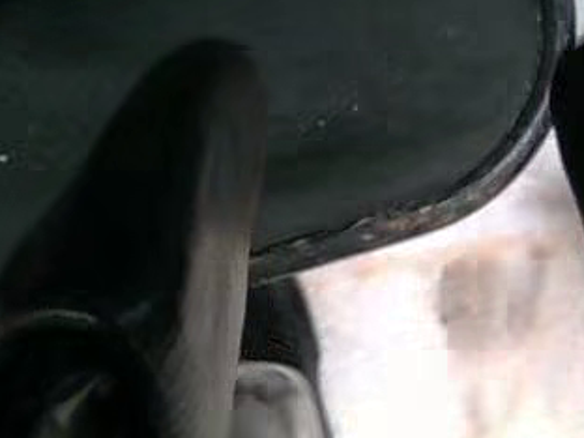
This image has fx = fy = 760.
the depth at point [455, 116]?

The distance between the lens and point [455, 116] is 0.260 m.

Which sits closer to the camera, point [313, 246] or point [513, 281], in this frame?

Looking at point [313, 246] and point [513, 281], the camera sits closer to point [313, 246].

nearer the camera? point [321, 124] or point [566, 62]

Of the two, point [321, 124] and point [566, 62], the one nearest the camera is point [566, 62].

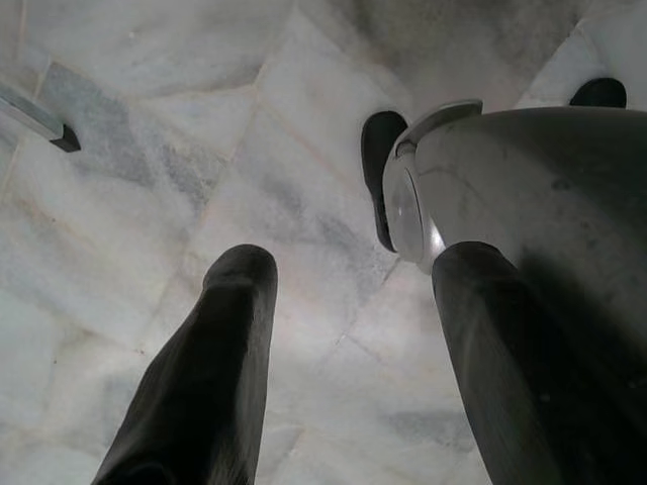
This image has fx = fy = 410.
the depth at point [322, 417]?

The distance between the lens and point [322, 417] is 0.689 m.

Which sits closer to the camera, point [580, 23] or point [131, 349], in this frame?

Looking at point [580, 23] and point [131, 349], the camera sits closer to point [580, 23].

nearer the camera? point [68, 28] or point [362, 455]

Of the two, point [68, 28] and point [362, 455], the one nearest the camera is point [68, 28].

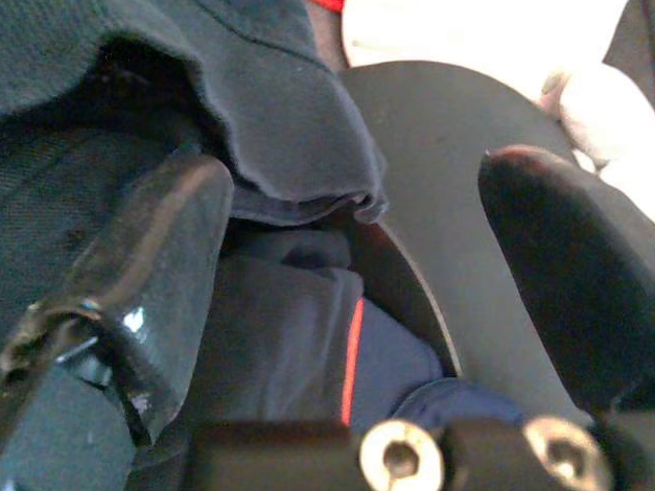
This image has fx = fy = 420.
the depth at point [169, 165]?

The distance between the lens and point [169, 165] is 0.079 m.

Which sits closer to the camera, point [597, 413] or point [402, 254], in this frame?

Looking at point [597, 413] and point [402, 254], the camera sits closer to point [597, 413].

